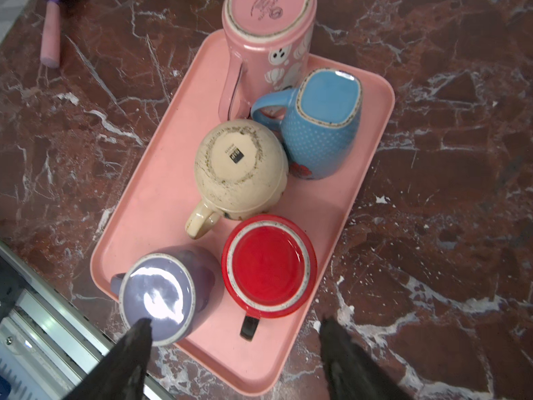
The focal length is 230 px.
gripper approach distance the blue mug near column 319, row 125	13.2 centimeters
the cream mug near column 240, row 164 offset left or right of the jaws	right: 0.9 centimeters
required lateral move for the pink mug near column 267, row 19	right
fingertip centering move for the blue mug near column 319, row 125	right: 7.4 centimeters and up: 5.2 centimeters
Wrist camera up/down from the gripper's centerline toward the pink mug near column 267, row 19	up
